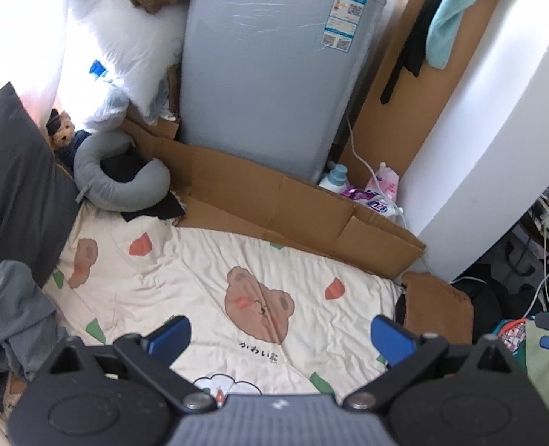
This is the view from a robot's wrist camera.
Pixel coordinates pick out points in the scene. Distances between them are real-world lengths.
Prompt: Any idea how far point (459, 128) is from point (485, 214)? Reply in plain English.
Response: Approximately 23.8 cm.

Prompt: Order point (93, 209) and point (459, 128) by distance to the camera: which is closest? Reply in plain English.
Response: Point (459, 128) is in front.

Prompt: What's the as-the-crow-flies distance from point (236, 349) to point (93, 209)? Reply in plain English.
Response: That's roughly 57.1 cm.

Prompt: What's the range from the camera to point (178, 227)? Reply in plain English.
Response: 82.0 cm.

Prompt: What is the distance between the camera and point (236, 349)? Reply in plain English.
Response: The camera is 61.3 cm from point (236, 349).

